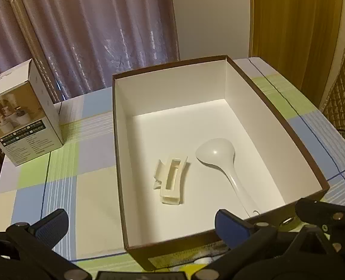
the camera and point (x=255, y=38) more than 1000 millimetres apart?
No.
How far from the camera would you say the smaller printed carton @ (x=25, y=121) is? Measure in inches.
15.1 inches.
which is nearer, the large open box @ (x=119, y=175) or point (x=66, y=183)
The large open box @ (x=119, y=175).
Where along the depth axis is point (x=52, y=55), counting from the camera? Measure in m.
1.218 metres.
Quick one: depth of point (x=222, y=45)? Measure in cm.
86.7 centimetres.
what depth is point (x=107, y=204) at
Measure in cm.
36.5 centimetres.
